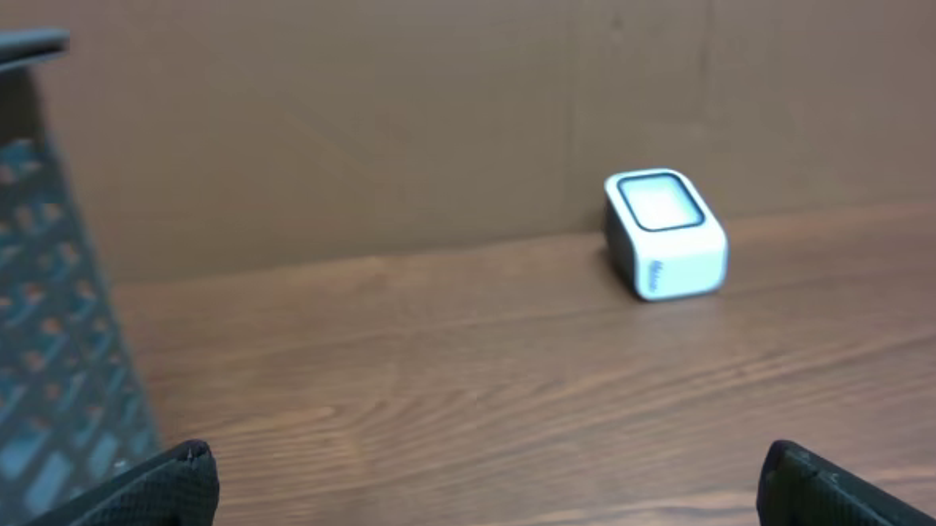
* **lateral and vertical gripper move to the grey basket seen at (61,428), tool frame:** 18.4 centimeters left, 8.3 centimeters down
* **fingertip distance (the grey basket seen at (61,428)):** 22.7 centimeters
